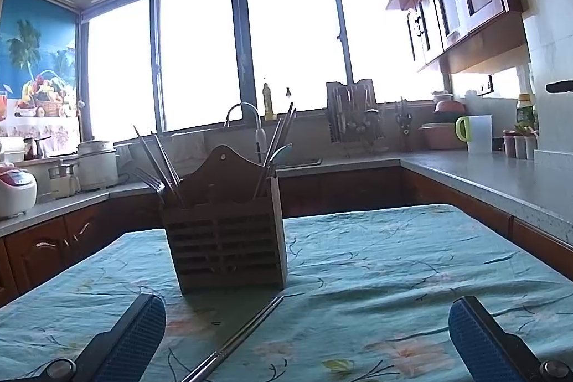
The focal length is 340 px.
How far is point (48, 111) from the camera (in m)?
1.777
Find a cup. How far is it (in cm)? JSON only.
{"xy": [474, 130], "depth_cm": 123.2}
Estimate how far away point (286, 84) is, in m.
2.086
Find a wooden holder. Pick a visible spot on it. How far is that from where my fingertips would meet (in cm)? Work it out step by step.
Where the fingertips would meet: pixel (307, 291), depth ≈ 12.9 cm
Wooden holder: pixel (222, 241), depth ≈ 40.5 cm
Forward = object depth − fingertip depth = 40.5 − 12.9 = 27.6 cm
Right of the fingertips ≈ -10.2 cm
Down from the fingertips ≈ 1.7 cm
Total distance = √(forward² + right² + down²) = √(27.6² + (-10.2)² + 1.7²) = 29.5 cm
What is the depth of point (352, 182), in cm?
143.2
